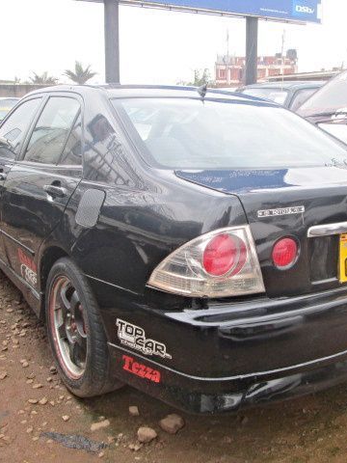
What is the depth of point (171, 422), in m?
2.578
